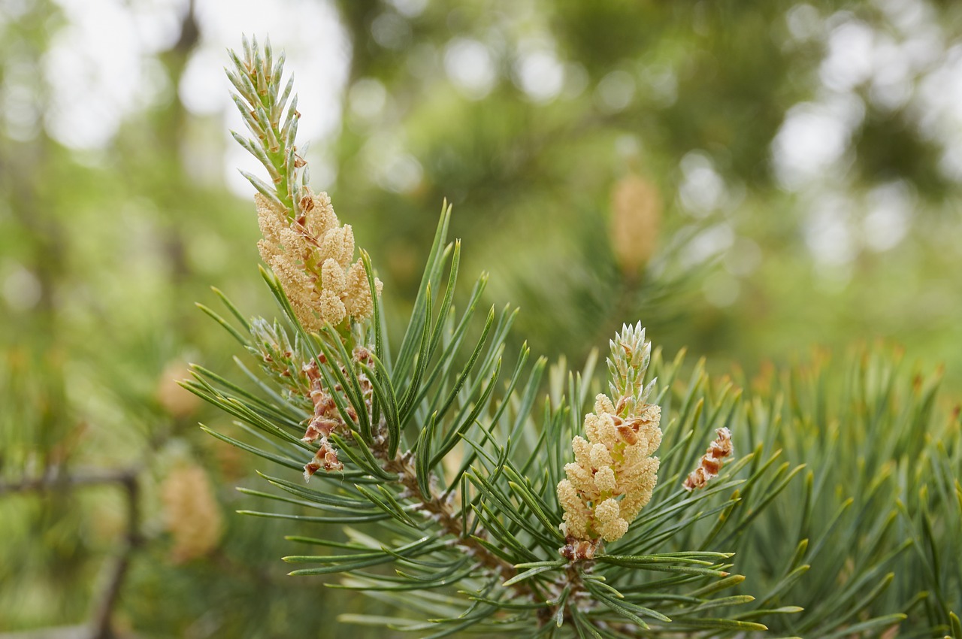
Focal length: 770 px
What is the true length of the yellow pollen cone cluster at <610, 471>, not its size in pixels? A rough figure will do. Don't use digits.
Answer: Three centimetres.
how far away is the yellow pollen cone cluster at <610, 471> from the camera in this shot
A rough figure will do. Don't use digits.
Answer: Fifteen centimetres.
The yellow pollen cone cluster at <610, 471> less wide than 4 centimetres?
Answer: Yes.
